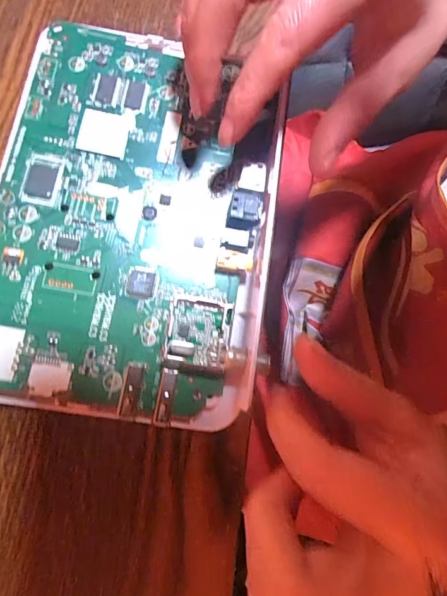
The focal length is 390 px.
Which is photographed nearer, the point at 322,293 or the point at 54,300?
the point at 54,300

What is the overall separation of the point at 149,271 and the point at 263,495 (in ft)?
0.304

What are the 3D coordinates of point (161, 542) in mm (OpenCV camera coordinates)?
(-24, 93, 150)

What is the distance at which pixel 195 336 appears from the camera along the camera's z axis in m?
0.154

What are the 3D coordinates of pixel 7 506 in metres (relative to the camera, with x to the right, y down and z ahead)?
(-0.083, 0.080, 0.149)

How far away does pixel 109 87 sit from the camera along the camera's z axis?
0.172 metres

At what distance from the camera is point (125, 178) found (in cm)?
16.7

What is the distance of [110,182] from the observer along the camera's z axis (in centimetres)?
16.5

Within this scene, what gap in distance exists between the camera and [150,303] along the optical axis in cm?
15.9

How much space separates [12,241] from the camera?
15.4cm

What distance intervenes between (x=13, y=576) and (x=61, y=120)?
7.15 inches

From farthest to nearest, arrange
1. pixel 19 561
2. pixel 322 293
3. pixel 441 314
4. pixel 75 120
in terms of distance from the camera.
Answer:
pixel 322 293, pixel 441 314, pixel 75 120, pixel 19 561

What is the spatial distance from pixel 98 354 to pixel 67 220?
0.189 feet

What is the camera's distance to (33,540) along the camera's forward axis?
14.6 cm

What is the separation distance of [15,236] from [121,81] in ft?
0.279

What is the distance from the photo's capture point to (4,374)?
145 mm

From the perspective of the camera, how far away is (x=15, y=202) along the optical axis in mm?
158

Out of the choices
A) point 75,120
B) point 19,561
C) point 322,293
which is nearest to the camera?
point 19,561

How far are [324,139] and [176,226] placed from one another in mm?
69

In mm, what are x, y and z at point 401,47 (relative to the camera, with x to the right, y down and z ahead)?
(67, -94, 145)

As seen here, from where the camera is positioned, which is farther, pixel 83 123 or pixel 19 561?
pixel 83 123

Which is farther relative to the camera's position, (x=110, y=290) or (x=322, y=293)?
(x=322, y=293)

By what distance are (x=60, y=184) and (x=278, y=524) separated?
0.491 ft
